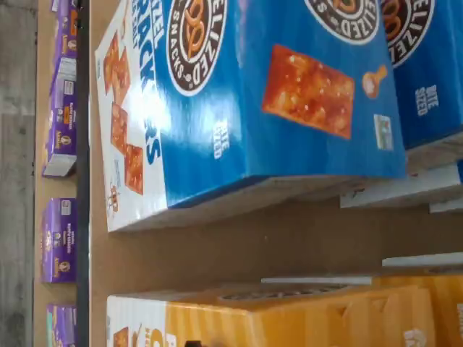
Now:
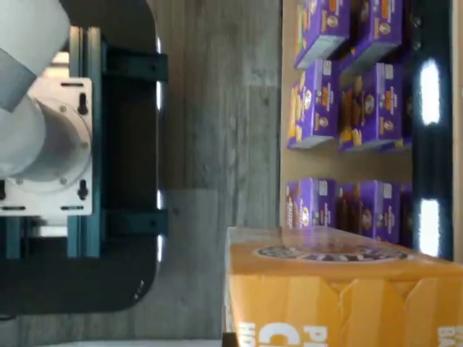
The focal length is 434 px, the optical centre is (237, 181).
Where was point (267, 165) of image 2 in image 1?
[22, 197]
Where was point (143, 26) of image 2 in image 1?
out of view
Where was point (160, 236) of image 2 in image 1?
out of view
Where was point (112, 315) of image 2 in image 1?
out of view
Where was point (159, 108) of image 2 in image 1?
out of view
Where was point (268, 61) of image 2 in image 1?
[24, 89]
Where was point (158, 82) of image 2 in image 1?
out of view
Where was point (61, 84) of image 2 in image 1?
out of view
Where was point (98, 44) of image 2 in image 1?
out of view
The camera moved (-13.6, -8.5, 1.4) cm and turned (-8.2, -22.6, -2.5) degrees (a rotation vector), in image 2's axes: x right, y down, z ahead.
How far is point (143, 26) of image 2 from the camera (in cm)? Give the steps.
Same point in image 1: out of view, so can't triangulate
Depth ≈ 69.8 cm
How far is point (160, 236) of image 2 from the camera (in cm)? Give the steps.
Same point in image 1: out of view, so can't triangulate
Depth ≈ 68.2 cm
